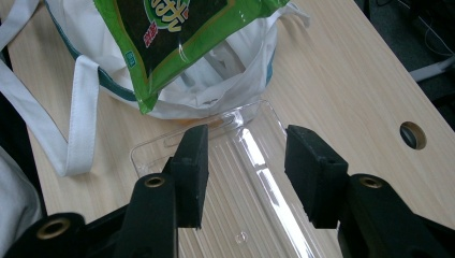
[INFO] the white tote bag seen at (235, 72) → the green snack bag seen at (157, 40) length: 7.1 inches
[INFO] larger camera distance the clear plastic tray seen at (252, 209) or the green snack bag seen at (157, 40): the clear plastic tray
